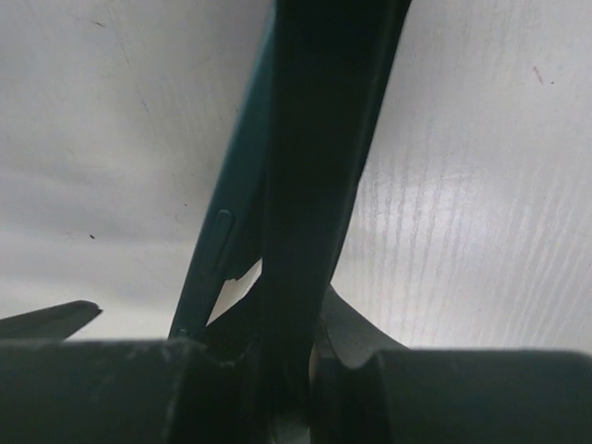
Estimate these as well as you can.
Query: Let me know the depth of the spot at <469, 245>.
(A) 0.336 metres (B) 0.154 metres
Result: B
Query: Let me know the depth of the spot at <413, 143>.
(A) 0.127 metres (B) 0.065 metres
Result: A
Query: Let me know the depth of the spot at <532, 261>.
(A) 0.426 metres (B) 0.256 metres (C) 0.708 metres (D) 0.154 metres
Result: D
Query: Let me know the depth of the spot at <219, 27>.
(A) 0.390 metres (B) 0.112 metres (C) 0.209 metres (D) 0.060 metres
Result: B
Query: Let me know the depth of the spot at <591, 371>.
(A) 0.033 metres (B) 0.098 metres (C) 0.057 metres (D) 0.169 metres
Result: A
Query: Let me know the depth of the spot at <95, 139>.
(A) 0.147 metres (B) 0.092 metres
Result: A
